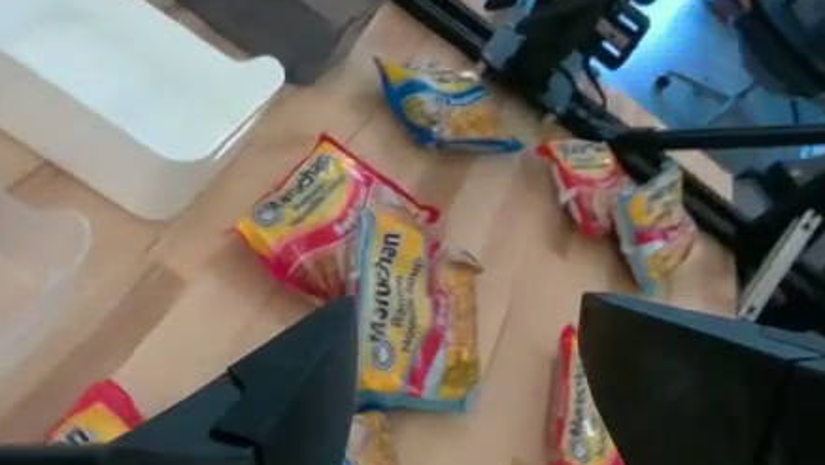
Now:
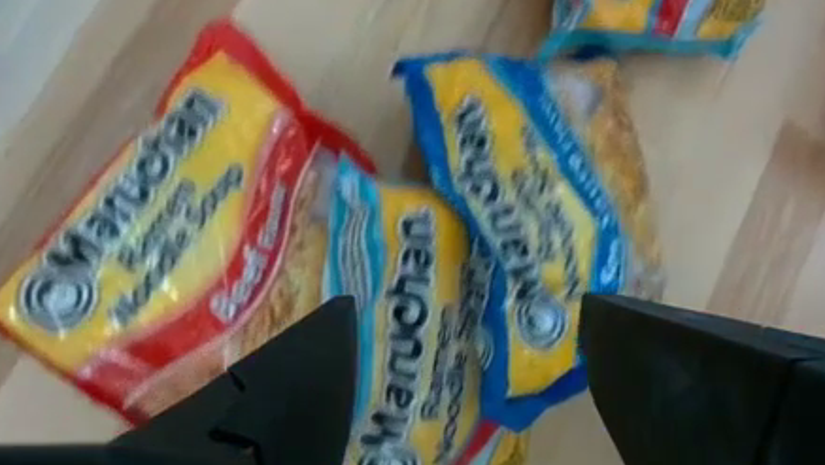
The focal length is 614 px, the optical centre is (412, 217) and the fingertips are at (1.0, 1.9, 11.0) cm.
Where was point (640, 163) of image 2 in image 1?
out of view
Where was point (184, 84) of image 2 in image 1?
[68, 421]
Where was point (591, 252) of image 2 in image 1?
out of view
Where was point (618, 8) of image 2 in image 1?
[380, 377]
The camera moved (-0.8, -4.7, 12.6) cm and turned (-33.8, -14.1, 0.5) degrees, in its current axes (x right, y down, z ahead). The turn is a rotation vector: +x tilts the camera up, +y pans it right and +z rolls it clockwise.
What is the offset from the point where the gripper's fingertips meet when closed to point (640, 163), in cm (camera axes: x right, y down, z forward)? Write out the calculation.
In image 1: out of view, so can't triangulate
Depth ≈ 26.4 cm
Right of the camera = (x - centre x) · depth / focal length = (640 - 412) · 26.4 / 614 = 9.8 cm
Down from the camera = (y - centre y) · depth / focal length = (163 - 217) · 26.4 / 614 = -2.3 cm
Offset = (right, down, depth) - fingertips = (9.8, -2.3, 26.4) - (1.0, 1.9, 11.0) = (8.8, -4.2, 15.4) cm
If I closed now, would that point be between the fingertips? no
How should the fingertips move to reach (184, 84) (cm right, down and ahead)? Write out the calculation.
In image 1: (68, 421)
Lens distortion: small
Without the rotation = (68, 421) rotated by (33.8, 14.1, -0.5) degrees = (252, 46)
Shift in x = 252 - 184 = 68 px
Pixels from centre = 252 - 412 = -160 px
Depth = (focal length · move right - pixels from centre · move ahead) / shift = (614 · (-0.8) - (-160) · 12.6) / 68 = (-491.2 - (-2016)) / 68 = 1524.8 / 68 = 22.4 cm
Right of the camera = (x - centre x) · depth / focal length = (184 - 412) · 22.4 / 614 = -8.3 cm
Down from the camera = (y - centre y) · depth / focal length = (84 - 217) · 22.4 / 614 = -4.9 cm
Offset = (right, down, depth) - fingertips = (-8.3, -4.9, 22.4) - (1.0, 1.9, 11.0) = (-9.3, -6.8, 11.4) cm
If I closed now, would that point be between the fingertips? no
